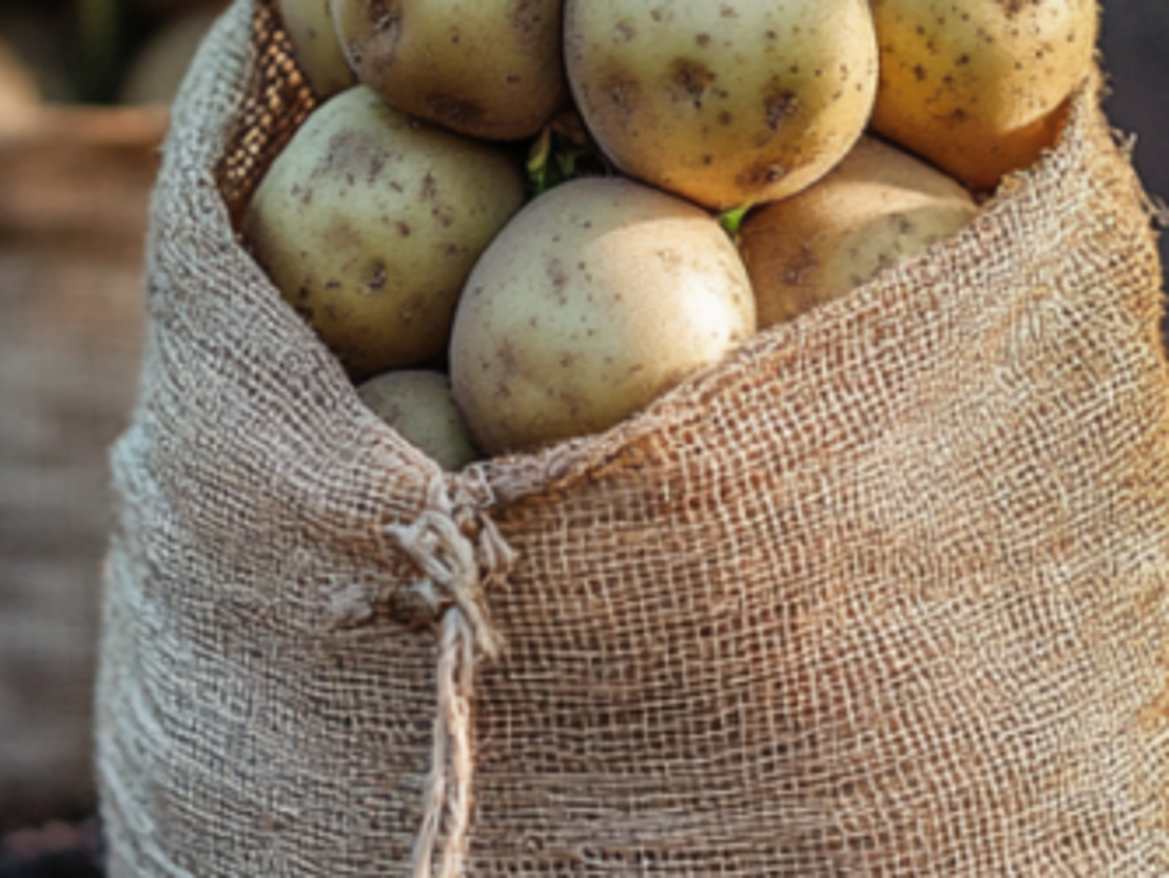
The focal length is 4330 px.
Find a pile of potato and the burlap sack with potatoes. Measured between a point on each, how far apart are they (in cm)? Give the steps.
Pile of potato: at (642, 85), depth ≈ 91.2 cm
Burlap sack with potatoes: at (691, 809), depth ≈ 92.2 cm
Offset across the image ≈ 15.5 cm
Depth offset = 92.2 − 91.2 = 1.0 cm
Straight-line distance = √(offset across the image² + depth offset²) = √(15.5² + 1.0²) = 15.5 cm
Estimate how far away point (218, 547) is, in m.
0.964
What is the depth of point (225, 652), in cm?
96.7
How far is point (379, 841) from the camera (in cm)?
93.5
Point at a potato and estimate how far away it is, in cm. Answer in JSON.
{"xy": [974, 19], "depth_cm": 94.5}
